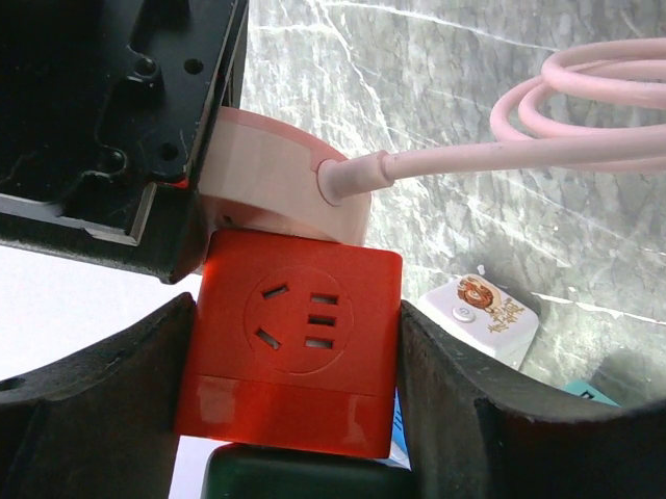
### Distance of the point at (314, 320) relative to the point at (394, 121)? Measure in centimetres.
approximately 26.0 cm

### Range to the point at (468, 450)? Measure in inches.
approximately 3.0 in

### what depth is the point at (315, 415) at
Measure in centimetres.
approximately 11.3 cm

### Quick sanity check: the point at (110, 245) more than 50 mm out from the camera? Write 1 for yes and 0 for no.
1

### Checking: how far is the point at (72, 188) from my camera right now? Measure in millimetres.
approximately 73 mm

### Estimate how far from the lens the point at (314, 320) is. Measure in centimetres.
approximately 12.2 cm

